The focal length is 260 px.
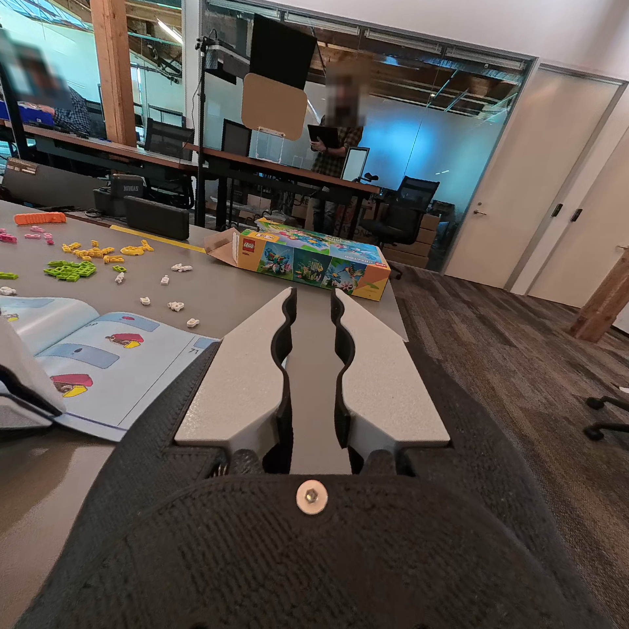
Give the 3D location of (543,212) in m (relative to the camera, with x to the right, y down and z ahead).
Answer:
(2.930, -1.301, 3.374)

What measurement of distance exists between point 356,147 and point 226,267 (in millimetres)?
2270

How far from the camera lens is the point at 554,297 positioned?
3761mm

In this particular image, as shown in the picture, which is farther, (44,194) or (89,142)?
(89,142)

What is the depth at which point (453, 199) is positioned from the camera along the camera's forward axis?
3.51 metres

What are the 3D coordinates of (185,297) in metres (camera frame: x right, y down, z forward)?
(-0.165, -0.021, 0.336)

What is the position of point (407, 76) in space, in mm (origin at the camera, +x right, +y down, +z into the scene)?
(1105, -2846, 3152)

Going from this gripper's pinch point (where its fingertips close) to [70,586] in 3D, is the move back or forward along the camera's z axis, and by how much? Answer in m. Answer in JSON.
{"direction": "back", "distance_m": 0.110}

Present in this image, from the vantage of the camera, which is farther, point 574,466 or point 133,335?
point 574,466

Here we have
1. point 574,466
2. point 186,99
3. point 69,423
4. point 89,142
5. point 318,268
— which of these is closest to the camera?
point 69,423

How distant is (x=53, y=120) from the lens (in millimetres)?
2084

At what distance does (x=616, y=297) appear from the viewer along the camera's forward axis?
7.792ft

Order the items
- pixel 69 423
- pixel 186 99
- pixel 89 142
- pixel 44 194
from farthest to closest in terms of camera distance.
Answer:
pixel 186 99
pixel 89 142
pixel 44 194
pixel 69 423

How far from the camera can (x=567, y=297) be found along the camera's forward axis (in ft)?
12.26

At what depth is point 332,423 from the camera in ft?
0.69

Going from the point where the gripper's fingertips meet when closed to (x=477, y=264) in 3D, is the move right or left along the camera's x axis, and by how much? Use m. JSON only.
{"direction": "right", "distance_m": 2.320}

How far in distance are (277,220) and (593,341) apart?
11.274 feet

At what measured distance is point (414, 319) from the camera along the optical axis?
7.208ft

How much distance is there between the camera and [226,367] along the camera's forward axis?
0.278 ft

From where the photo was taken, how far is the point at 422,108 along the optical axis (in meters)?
3.18

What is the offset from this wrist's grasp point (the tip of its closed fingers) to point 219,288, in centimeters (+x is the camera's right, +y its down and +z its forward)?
(-13.7, -2.4, 23.0)

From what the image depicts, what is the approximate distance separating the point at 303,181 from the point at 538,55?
3.21 metres

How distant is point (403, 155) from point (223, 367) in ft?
13.34

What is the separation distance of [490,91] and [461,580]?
4423 millimetres

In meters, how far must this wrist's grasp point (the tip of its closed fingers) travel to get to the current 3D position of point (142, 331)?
0.19

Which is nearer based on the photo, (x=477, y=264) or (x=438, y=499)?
(x=438, y=499)

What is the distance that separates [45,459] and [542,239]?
15.224ft
